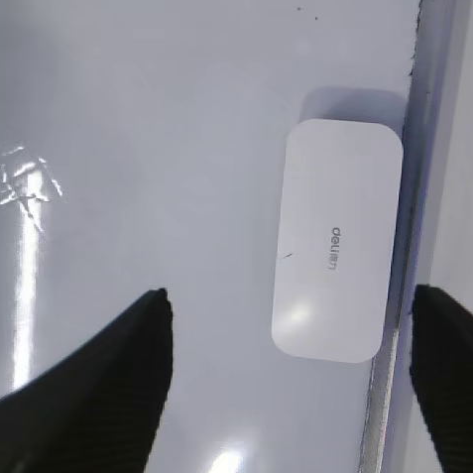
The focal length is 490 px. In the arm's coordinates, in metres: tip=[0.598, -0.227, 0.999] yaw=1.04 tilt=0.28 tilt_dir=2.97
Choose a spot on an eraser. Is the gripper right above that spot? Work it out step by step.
Eraser: pixel (335, 251)
Spot straight below the gripper: (309, 221)
Gap right in the picture ≈ 0.014 m
Gap up in the picture ≈ -0.016 m
Picture right, in the arm's axes = (cos(yaw), sin(yaw)) = (cos(1.04), sin(1.04)) = (0.506, 0.862)
Picture up, in the arm's axes = (-sin(yaw), cos(yaw)) = (-0.862, 0.506)
Move = gap right × picture right + gap up × picture up = 0.014 × (0.506, 0.862) + (-0.016) × (-0.862, 0.506) = (0.021, 0.004) m
Target = tip + move = (0.598, -0.227) + (0.021, 0.004) = (0.619, -0.223) m
Distance to move = √(0.021² + 0.004²) = 0.021 m
Lined up (within 0.02 m)? 0.021 ≥ 0.02, so no
